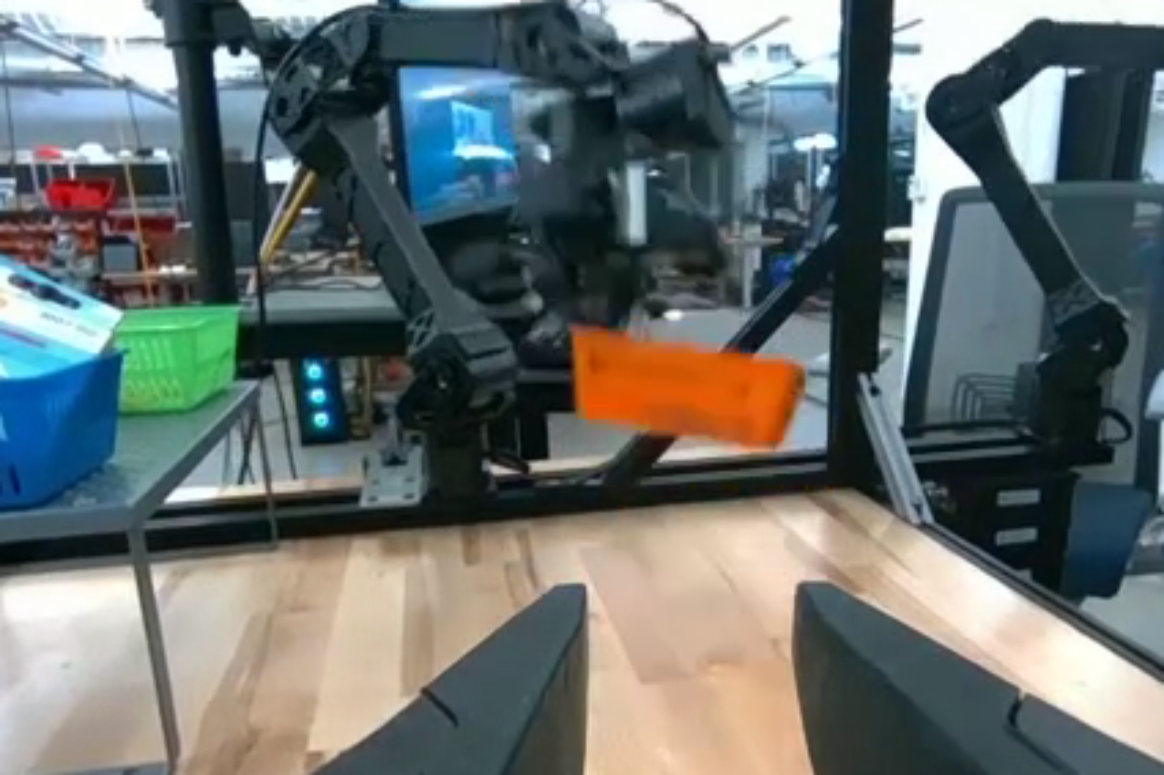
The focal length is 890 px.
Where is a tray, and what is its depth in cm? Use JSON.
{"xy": [680, 392], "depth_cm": 56.8}
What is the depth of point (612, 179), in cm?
57.3
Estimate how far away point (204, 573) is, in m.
0.663
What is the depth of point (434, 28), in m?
0.641
